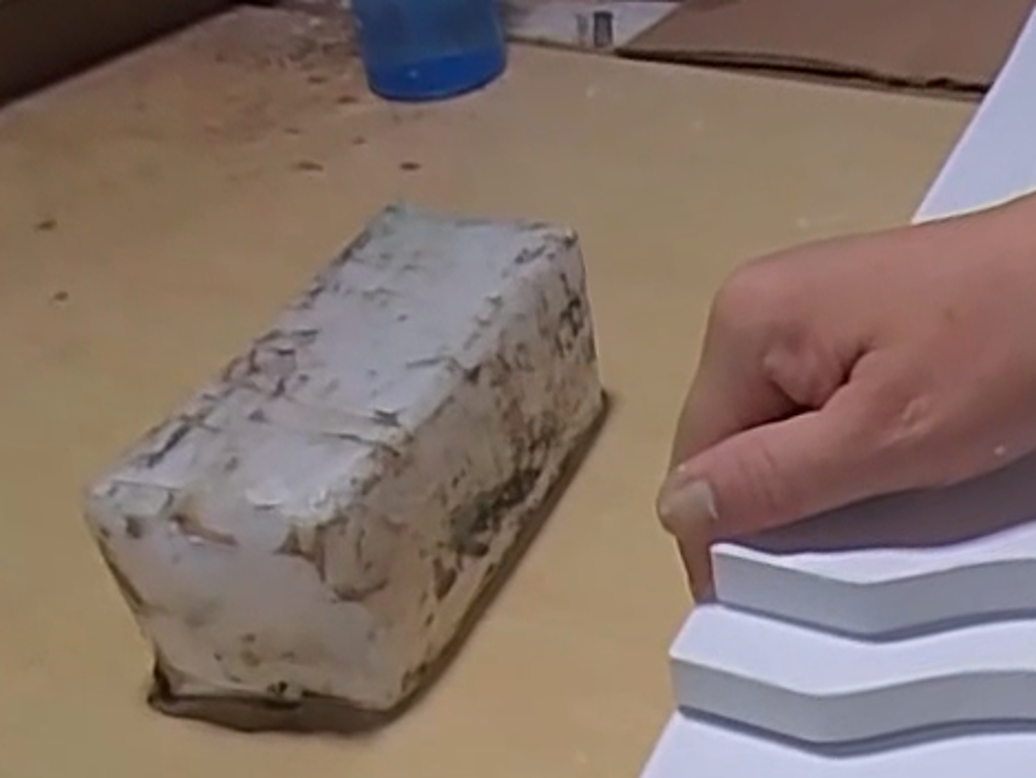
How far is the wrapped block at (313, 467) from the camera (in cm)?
52.0
